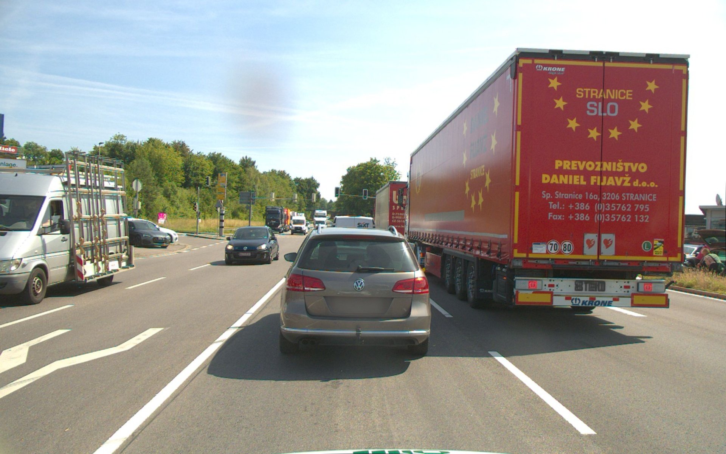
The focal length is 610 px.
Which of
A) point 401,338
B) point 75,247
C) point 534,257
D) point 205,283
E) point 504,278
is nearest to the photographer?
point 401,338

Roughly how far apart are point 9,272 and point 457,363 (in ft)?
29.2

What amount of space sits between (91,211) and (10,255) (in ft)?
7.89

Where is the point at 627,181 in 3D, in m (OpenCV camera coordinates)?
(3.76, -0.58, 8.88)

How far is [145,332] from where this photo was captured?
342 inches

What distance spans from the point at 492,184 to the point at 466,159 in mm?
2264

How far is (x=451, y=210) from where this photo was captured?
46.3 feet

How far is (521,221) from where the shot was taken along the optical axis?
879 centimetres

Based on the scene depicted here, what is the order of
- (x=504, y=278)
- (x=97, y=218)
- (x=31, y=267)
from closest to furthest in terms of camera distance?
(x=504, y=278)
(x=31, y=267)
(x=97, y=218)

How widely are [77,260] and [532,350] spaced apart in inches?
391

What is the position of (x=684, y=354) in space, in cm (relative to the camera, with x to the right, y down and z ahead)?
(399, 157, 770)

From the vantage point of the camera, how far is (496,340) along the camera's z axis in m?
8.37

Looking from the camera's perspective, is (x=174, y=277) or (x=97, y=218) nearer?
(x=97, y=218)

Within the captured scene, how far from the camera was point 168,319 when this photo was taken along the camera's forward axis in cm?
976

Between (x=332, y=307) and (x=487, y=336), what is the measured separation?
322 centimetres

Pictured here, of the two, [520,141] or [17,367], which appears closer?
[17,367]

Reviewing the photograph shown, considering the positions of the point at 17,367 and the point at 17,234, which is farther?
the point at 17,234

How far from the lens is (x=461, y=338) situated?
8.42 meters

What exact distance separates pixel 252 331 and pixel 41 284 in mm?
5682

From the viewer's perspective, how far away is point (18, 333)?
8.77 metres

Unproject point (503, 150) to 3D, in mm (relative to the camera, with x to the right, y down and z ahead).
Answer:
(2104, -1090, 9513)

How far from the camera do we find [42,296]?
11941 millimetres

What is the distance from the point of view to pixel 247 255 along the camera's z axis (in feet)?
77.6
